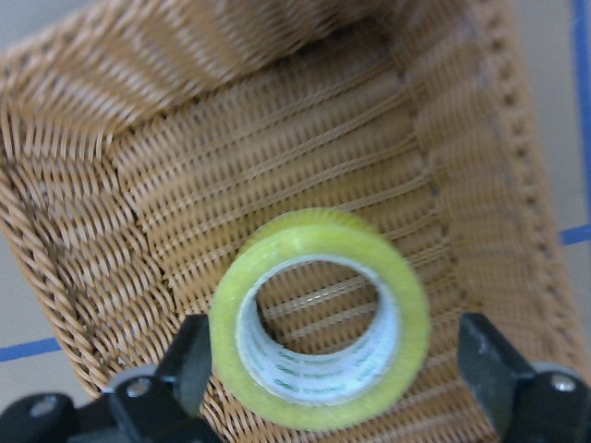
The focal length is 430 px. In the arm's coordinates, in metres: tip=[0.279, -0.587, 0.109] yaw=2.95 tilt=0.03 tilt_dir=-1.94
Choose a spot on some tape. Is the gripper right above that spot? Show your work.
Tape: pixel (300, 391)
Going straight down, the gripper lands at: (324, 253)
Error right in the image ≈ -0.016 m
Error up in the image ≈ -0.071 m
Image right, in the arm's axes = (cos(yaw), sin(yaw)) = (cos(2.95), sin(2.95)) = (-0.982, 0.190)
Image up, in the arm's axes = (-sin(yaw), cos(yaw)) = (-0.190, -0.982)
Move = error right × image right + error up × image up = -0.016 × (-0.982, 0.190) + (-0.071) × (-0.190, -0.982) = (0.029, 0.067) m
New position = tip + move = (0.279, -0.587) + (0.029, 0.067) = (0.308, -0.520) m
Length of the move = √(0.029² + 0.067²) = 0.073 m
Lined up (within 0.02 m)? 0.073 ≥ 0.02, so no
